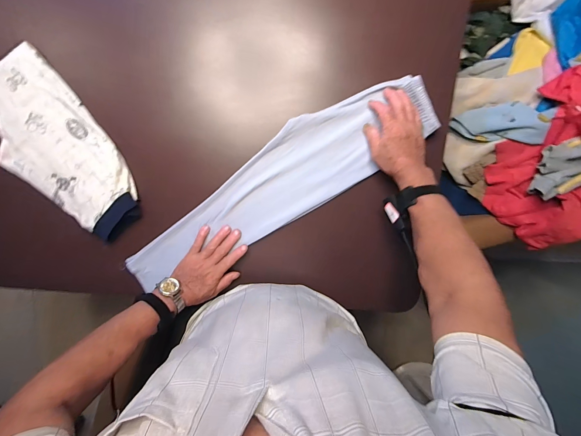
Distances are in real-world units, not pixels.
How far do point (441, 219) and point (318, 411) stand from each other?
323 millimetres

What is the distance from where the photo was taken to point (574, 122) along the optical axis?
2.009 feet

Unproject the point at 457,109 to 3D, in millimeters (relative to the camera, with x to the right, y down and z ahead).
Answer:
(454, -295, 759)

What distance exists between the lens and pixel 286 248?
758mm

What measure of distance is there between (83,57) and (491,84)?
1141 millimetres

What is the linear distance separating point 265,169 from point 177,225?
0.216 m

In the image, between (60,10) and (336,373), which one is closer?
(336,373)

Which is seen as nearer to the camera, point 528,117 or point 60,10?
point 528,117

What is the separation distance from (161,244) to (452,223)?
540mm

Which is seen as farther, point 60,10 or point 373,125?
point 60,10

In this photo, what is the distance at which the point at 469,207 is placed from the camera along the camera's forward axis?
83.1 centimetres

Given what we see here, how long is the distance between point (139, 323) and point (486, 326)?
1.652ft

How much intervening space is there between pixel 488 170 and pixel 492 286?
539 millimetres

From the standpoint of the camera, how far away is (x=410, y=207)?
18.63 inches

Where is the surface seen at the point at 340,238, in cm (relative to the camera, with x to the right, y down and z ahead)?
(13.3, 5.3, 73.9)

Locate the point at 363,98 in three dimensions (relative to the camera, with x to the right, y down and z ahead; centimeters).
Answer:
(14.6, -24.0, 55.7)

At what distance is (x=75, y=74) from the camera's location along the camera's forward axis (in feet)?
2.717

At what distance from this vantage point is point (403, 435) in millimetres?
232

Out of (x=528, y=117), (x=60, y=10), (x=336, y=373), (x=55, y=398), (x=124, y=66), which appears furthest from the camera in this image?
(x=124, y=66)

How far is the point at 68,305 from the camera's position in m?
1.556

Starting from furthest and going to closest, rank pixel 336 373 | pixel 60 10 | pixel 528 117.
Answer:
1. pixel 60 10
2. pixel 528 117
3. pixel 336 373

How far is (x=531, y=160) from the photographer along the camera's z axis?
695mm

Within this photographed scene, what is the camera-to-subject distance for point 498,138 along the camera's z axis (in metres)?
0.743
